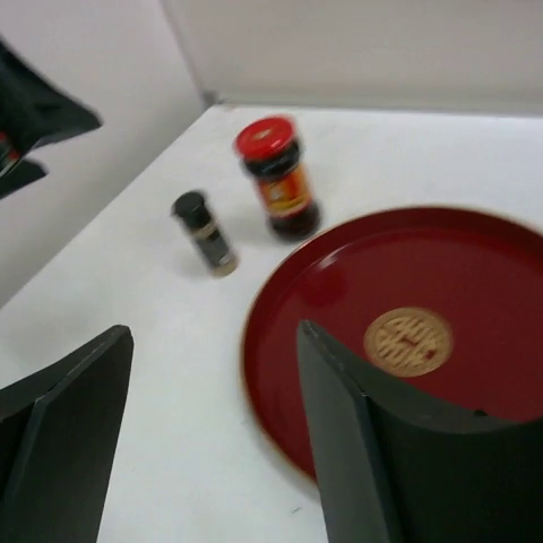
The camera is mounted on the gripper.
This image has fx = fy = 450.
the small black-capped bottle seen at (189, 208) approach-axis distance ahead of gripper (m) = 0.28
the small black-capped bottle seen at (189, 208) lateral displacement relative to the gripper (m) = left 0.03
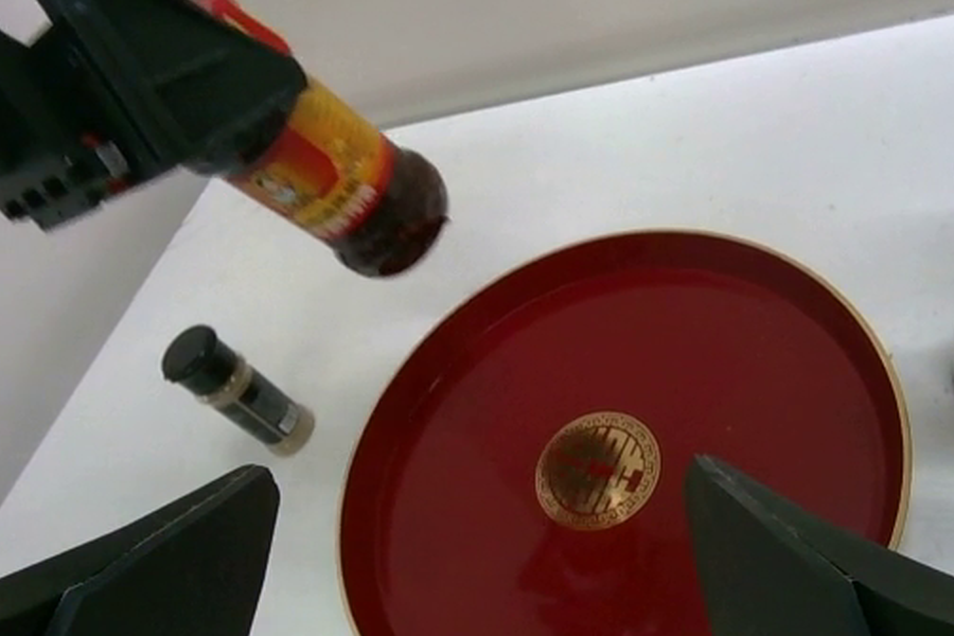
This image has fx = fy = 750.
the small black-capped bottle seen at (199, 364) approach-axis distance ahead of gripper (m) = 0.21
the small black-capped bottle seen at (199, 364) lateral displacement relative to the gripper (m) = left 0.18
